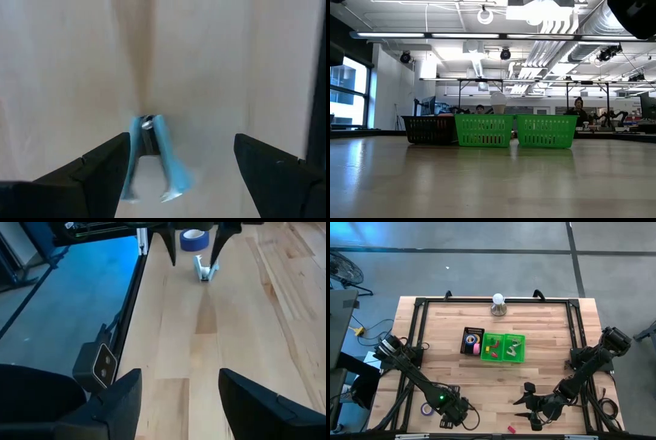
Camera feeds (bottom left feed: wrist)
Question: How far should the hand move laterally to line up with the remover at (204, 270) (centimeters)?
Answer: Roughly 6.0 cm to the right for the remover at (204, 270).

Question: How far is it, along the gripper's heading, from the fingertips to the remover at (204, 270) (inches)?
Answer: Looks like 11.6 in.

